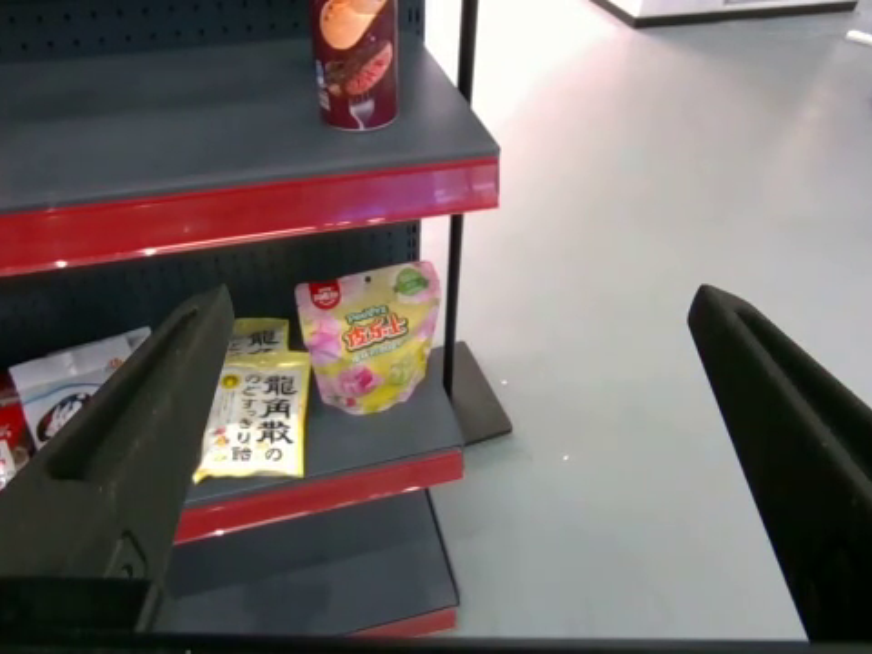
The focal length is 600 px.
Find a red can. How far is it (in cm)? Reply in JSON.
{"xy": [367, 48], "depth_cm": 45.7}
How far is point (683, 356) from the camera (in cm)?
169.0
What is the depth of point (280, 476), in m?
0.751
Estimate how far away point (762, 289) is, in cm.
193.3
